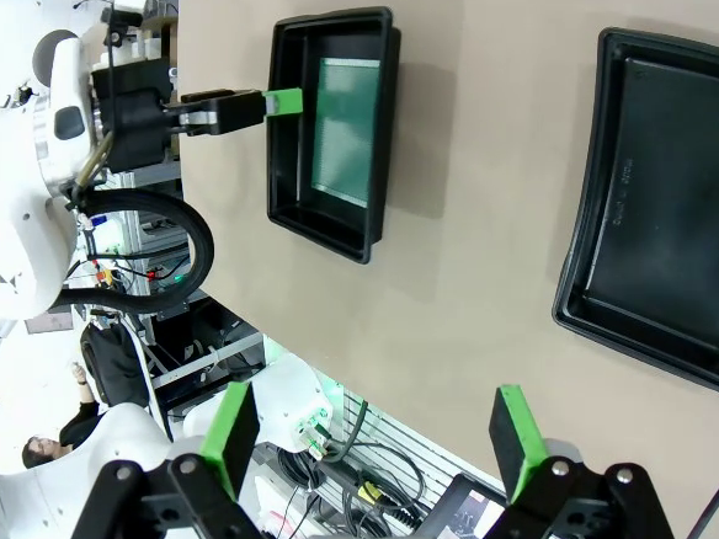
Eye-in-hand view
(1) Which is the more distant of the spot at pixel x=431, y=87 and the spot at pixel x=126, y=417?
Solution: The spot at pixel x=126, y=417
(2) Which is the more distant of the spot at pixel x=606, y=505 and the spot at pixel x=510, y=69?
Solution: The spot at pixel x=510, y=69
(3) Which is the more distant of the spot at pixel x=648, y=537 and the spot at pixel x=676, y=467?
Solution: The spot at pixel x=676, y=467
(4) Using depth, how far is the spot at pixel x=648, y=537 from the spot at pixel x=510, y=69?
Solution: 0.288 metres
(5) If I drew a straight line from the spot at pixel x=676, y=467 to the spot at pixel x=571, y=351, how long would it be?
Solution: 0.132 metres
